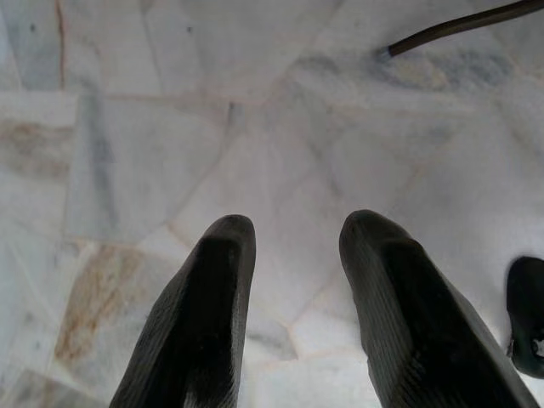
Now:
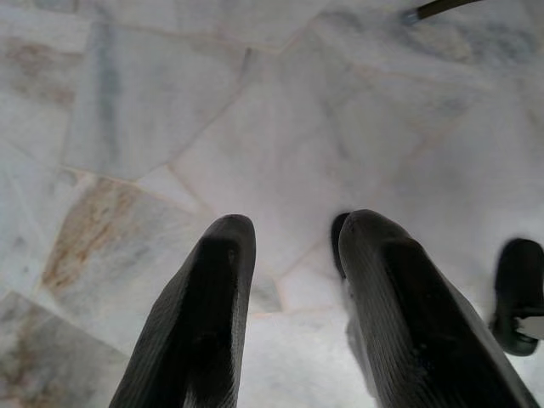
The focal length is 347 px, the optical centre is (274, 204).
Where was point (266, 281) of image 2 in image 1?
[277, 329]
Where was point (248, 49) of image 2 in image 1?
[231, 104]
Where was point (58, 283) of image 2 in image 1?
[71, 355]
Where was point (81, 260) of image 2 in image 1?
[91, 329]
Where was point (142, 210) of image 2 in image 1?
[146, 272]
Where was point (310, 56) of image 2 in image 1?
[292, 103]
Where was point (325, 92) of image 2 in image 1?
[311, 135]
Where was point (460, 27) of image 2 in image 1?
[432, 58]
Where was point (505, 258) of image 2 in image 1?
[513, 278]
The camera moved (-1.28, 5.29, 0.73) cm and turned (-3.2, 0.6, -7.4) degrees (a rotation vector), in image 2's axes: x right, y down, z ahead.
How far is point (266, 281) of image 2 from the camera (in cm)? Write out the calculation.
Match in image 1: (277, 329)
Lens distortion: small
Corrected for the turn = (277, 329) rotated by (3.2, -0.6, 7.4) degrees = (259, 307)
Shift in y = 307 - 281 = 26 px
Pixels from centre = 307 - 204 = 103 px
Depth = (focal length * move down - pixels from centre * move ahead) / shift = (347 * 5.29 - 103 * 0.73) / 26 = (1835.63 - 75.19) / 26 = 1760.44 / 26 = 67.7 cm
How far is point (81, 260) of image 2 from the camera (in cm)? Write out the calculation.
Match in image 1: (91, 329)
Lens distortion: small
Corrected for the turn = (91, 329) rotated by (3.2, -0.6, 7.4) degrees = (76, 284)
Shift in y = 284 - 260 = 24 px
Pixels from centre = 284 - 204 = 80 px
Depth = (focal length * move down - pixels from centre * move ahead) / shift = (347 * 5.29 - 80 * 0.73) / 24 = (1835.63 - 58.4) / 24 = 1777.23 / 24 = 74.1 cm
